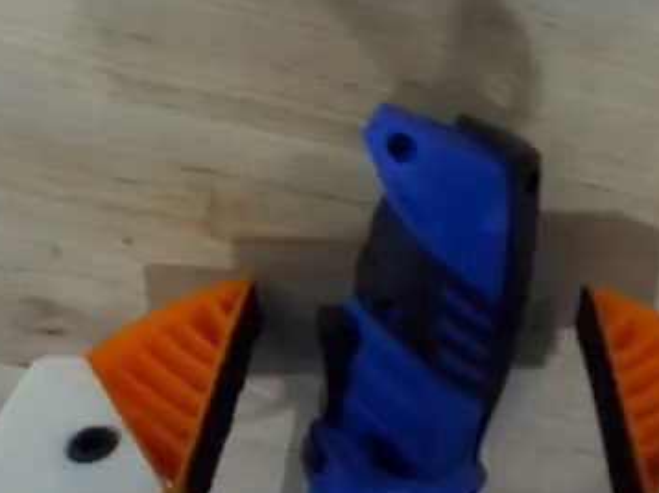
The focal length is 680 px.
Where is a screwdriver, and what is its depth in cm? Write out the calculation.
Location: (425, 325)
Opposite edges: (321, 340), (505, 383)
Size in the image = √((505 - 321)² + (383 - 340)²) = 189 px
Physical size ≈ 5.2 cm
Distance from the camera = focal length · physical size / size in the image = 680 · 5.2 / 189 = 18.7 cm
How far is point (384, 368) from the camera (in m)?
0.179
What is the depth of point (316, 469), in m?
0.205
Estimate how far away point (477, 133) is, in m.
0.171
